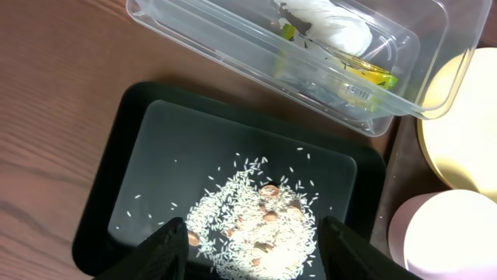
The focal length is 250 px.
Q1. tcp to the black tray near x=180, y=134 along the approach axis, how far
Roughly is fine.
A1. roughly 0.18 meters

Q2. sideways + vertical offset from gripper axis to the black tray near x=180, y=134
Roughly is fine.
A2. left 0.08 meters, down 0.04 meters

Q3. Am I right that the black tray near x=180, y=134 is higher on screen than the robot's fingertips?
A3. yes

